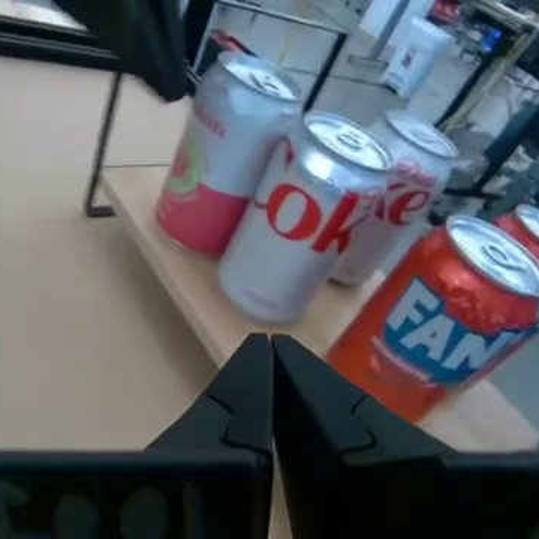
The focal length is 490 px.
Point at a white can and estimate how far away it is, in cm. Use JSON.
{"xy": [324, 180], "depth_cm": 24.6}
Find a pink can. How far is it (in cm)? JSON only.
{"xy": [246, 105], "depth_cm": 27.6}
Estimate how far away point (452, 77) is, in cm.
343.1
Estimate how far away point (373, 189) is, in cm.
25.1
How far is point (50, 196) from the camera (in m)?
0.41
